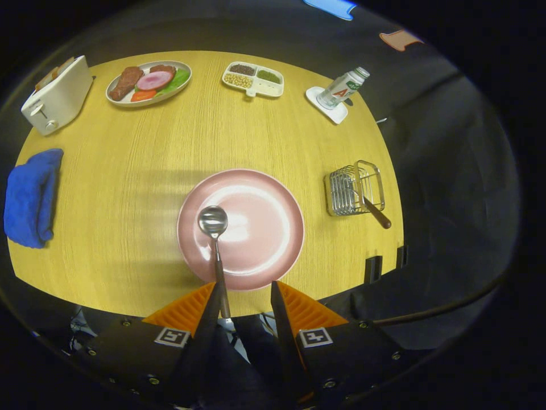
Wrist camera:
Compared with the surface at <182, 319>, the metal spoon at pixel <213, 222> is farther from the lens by eighteen centimetres.
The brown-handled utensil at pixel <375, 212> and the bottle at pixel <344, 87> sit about thirty-eight centimetres from each other.
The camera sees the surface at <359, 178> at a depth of twenty-nine centimetres.
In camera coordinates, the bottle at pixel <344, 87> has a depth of thirty-six centimetres.
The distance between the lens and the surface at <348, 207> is thirty-five centimetres.
